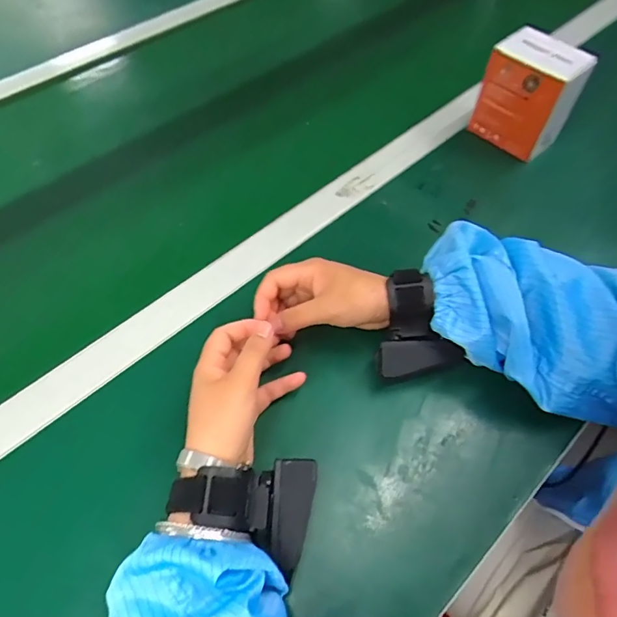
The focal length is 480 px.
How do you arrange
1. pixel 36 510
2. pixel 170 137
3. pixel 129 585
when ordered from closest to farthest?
1. pixel 129 585
2. pixel 36 510
3. pixel 170 137

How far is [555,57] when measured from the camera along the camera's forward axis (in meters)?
0.473

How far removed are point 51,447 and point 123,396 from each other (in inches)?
2.50

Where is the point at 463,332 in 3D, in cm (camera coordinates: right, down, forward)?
(11.8, 1.9, 36.4)

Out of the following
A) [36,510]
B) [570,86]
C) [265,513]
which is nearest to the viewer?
[265,513]

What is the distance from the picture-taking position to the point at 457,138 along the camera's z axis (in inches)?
22.47

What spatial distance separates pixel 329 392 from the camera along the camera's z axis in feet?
1.302

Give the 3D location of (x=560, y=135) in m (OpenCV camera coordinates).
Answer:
(0.275, -0.189, 0.519)

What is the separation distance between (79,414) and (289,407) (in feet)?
0.548

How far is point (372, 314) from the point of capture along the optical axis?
0.375m

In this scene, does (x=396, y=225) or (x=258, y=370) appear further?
(x=396, y=225)

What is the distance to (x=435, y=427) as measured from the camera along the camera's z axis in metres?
0.380

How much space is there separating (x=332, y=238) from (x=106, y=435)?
0.920 feet

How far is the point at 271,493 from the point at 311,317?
0.133 m

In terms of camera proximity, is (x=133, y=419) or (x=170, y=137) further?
(x=170, y=137)

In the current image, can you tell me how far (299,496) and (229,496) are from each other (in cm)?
5.1

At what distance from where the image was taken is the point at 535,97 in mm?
483

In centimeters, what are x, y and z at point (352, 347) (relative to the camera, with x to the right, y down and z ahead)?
(3.8, 3.4, 40.7)

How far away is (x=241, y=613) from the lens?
25.2 cm

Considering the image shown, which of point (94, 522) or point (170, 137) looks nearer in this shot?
point (94, 522)

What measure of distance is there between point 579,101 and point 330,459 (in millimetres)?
438

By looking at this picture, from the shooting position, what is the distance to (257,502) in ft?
1.030

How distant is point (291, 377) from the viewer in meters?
0.383
